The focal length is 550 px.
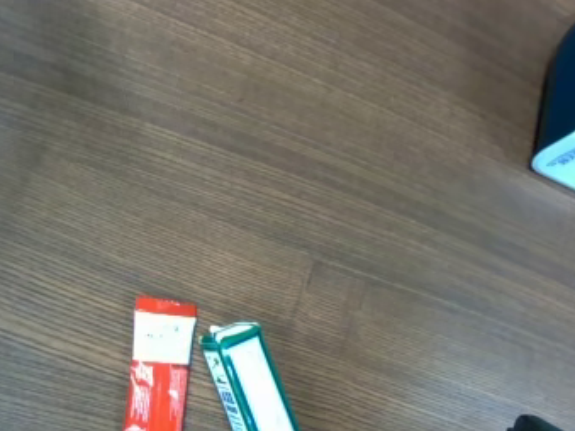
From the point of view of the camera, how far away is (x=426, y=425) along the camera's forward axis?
334mm

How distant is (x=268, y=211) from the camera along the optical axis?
1.064 ft

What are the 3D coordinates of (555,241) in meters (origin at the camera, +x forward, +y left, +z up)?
(0.401, -0.185, -0.019)

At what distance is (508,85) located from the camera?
0.415 metres

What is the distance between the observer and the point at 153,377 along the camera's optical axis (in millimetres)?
271

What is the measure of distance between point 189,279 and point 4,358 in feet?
0.334

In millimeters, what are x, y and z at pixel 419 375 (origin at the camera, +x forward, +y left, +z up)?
(339, -80, -98)

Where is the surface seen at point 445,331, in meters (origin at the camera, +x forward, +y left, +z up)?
(0.352, -0.098, -0.073)

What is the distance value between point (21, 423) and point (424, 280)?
0.809ft

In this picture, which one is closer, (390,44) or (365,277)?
(365,277)

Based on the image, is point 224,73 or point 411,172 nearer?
point 224,73

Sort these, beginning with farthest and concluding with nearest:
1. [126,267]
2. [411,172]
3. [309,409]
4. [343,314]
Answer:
[411,172]
[343,314]
[309,409]
[126,267]

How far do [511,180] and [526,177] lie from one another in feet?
0.046

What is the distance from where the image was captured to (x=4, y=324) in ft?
0.844

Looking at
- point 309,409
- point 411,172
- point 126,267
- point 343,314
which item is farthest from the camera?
point 411,172

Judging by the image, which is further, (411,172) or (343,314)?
(411,172)

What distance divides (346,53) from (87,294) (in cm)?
22.3

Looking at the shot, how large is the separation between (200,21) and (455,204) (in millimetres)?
200

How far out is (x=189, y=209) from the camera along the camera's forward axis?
12.06 inches

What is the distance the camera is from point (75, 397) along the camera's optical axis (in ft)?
0.861

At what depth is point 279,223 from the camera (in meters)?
0.325

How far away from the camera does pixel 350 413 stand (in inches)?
12.48
